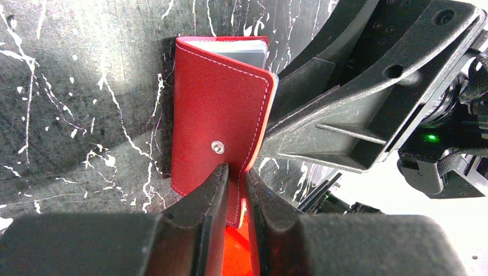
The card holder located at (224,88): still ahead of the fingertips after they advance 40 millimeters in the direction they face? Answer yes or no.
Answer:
no
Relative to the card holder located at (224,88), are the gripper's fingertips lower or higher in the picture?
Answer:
lower
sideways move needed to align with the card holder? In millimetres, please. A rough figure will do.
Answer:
left 5 millimeters
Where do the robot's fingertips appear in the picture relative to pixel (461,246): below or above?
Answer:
above
